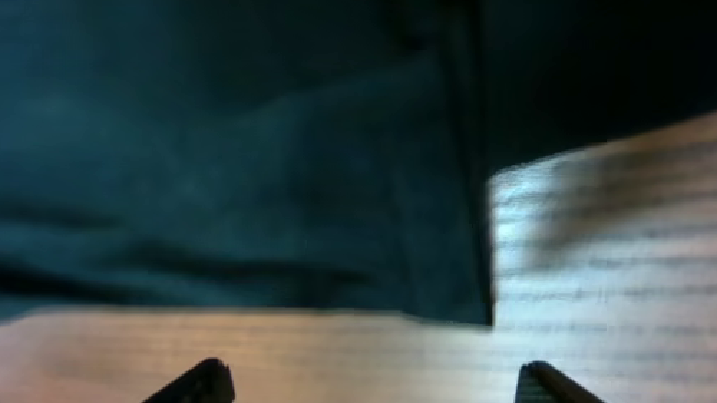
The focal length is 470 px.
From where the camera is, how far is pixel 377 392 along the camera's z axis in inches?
6.14

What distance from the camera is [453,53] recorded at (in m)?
0.086

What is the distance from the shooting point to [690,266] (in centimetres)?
9.4

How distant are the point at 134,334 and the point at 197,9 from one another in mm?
141

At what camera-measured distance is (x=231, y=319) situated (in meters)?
0.159

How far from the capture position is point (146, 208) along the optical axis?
141 millimetres

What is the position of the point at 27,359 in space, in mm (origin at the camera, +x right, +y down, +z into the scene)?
(-168, 80, 237)

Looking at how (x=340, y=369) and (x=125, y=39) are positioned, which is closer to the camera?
(x=125, y=39)

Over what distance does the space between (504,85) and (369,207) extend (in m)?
0.043

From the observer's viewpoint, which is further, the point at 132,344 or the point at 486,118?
the point at 132,344

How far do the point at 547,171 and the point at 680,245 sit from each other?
3.2 cm

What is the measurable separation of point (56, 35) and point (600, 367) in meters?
0.159

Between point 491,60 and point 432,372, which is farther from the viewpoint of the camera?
point 432,372

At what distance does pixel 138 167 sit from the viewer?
131 millimetres

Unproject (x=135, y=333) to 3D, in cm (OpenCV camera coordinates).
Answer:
(-8.9, 5.3, 18.6)

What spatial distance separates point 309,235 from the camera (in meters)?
0.124

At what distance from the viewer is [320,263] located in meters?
0.129

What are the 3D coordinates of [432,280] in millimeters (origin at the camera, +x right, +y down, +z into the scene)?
(19, 20, 120)

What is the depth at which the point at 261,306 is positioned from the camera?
0.149 metres

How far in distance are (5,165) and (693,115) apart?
0.607 ft

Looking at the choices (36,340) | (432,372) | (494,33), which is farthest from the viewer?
(36,340)

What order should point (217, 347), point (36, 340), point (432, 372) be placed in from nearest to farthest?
point (432, 372), point (217, 347), point (36, 340)
